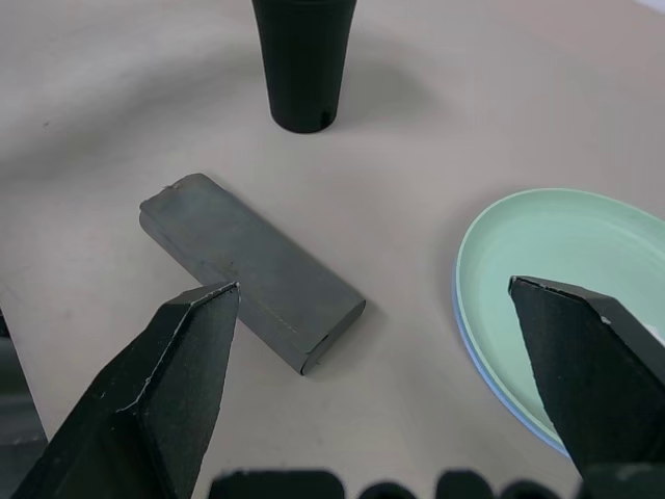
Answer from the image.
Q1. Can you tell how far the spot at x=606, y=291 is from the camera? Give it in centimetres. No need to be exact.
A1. 10 cm.

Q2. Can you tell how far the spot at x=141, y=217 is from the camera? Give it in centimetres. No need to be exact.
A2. 9 cm.

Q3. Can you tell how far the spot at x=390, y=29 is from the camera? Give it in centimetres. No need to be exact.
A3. 16 cm.

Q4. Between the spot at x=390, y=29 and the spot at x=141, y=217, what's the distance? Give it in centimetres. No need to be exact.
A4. 12 cm.

